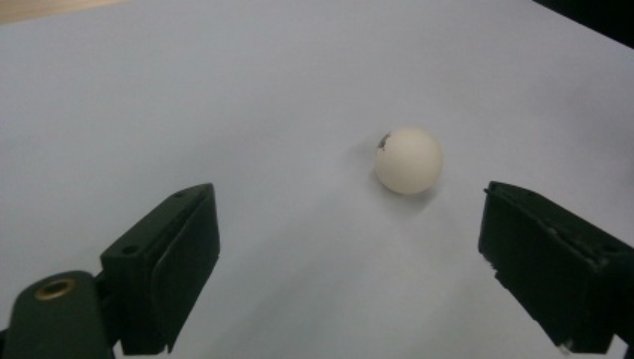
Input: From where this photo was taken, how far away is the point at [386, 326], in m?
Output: 0.157 meters.
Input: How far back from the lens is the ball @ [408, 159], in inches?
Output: 7.0 inches.
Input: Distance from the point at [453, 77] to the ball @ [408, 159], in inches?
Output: 6.0 inches.
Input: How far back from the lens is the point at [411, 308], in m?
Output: 0.164 meters.
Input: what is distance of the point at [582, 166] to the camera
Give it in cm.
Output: 24.3 centimeters.
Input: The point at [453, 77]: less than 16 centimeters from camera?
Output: Nope.
